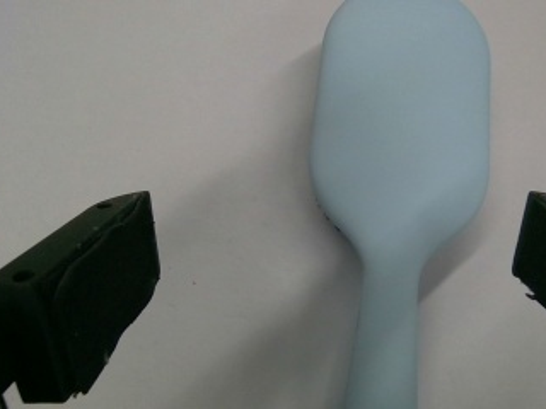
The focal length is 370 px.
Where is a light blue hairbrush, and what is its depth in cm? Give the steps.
Position in the image: (400, 161)
Endpoints: (320, 203), (480, 205)
Size in pixels = √((480 - 320)² + (205 - 203)²) = 160 px
True size ≈ 6.1 cm
Distance from the camera = focal length · true size / size in pixels = 370 · 6.1 / 160 = 14.1 cm
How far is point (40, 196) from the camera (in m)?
0.168
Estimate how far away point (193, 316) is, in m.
0.155
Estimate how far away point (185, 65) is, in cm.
19.4
